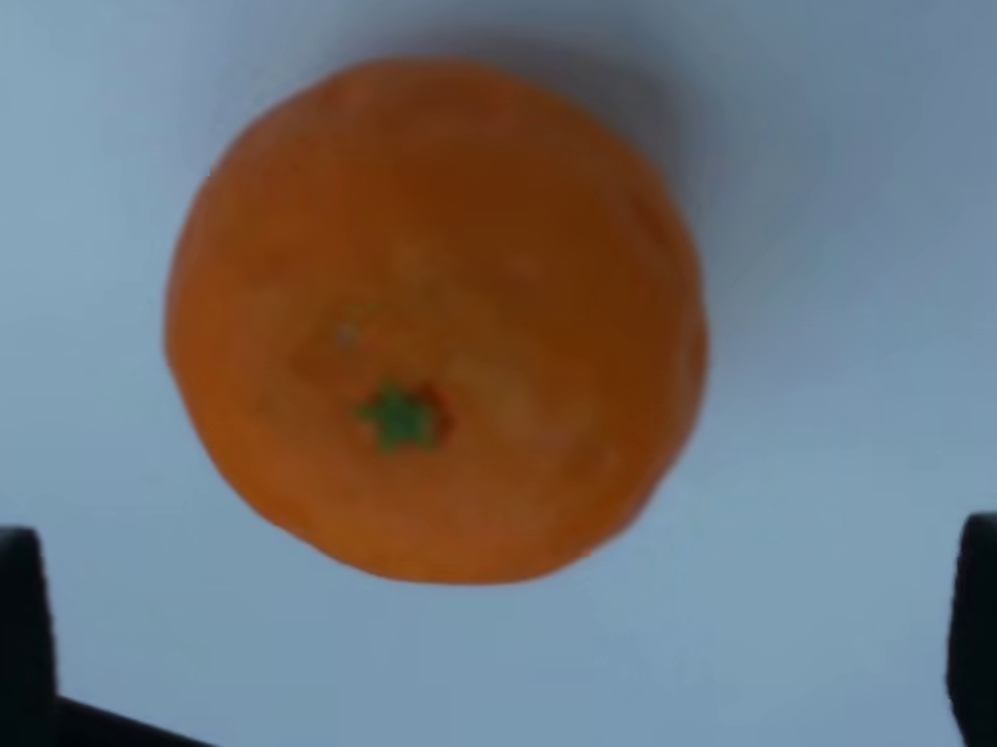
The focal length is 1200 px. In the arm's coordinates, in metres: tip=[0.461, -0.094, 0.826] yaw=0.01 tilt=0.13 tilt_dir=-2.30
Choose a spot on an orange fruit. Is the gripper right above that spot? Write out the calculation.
Orange fruit: at (435, 323)
Spot straight below the gripper: (504, 391)
Gap right in the picture ≈ -0.009 m
Gap up in the picture ≈ 0.008 m
Picture right, in the arm's axes = (cos(yaw), sin(yaw)) = (cos(0.01), sin(0.01)) = (1.000, 0.010)
Picture up, in the arm's axes = (-sin(yaw), cos(yaw)) = (-0.010, 1.000)
Move = gap right × picture right + gap up × picture up = -0.009 × (1.000, 0.010) + 0.008 × (-0.010, 1.000) = (-0.009, 0.008) m
Target = tip + move = (0.461, -0.094) + (-0.009, 0.008) = (0.452, -0.086) m
Length of the move = √((-0.009)² + 0.008²) = 0.012 m
Lined up (within 0.02 m)? 0.012 < 0.02, so yes
